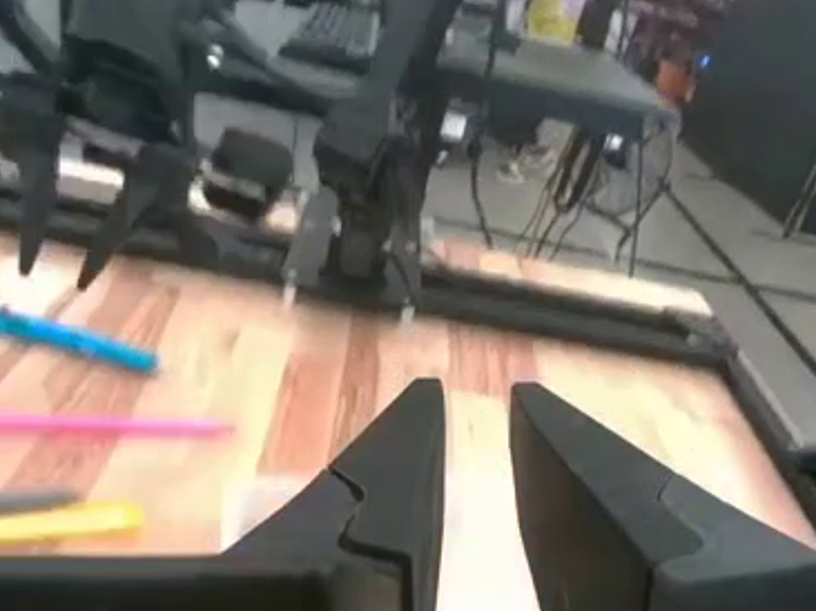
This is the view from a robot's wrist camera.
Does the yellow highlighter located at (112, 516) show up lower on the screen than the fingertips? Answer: Yes.
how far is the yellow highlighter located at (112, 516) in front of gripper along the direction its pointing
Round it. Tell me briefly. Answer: That'd be 23 centimetres.
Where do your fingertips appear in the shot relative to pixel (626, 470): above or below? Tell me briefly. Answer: In the shot, the fingertips are above pixel (626, 470).
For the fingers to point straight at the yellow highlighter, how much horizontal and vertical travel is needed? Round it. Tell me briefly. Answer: Translate 18 centimetres left and 20 centimetres down.
